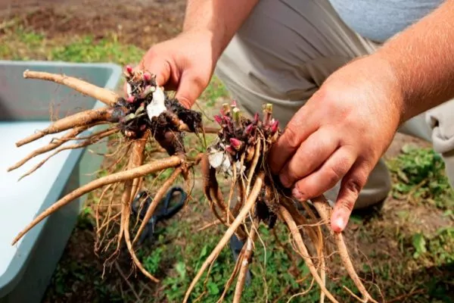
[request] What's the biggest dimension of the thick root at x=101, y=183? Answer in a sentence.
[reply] Tip to tip, the thick root at x=101, y=183 measures about 22.0 centimetres.
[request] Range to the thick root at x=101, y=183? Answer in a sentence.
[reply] Seen from the camera, the thick root at x=101, y=183 lies at a depth of 88.8 centimetres.
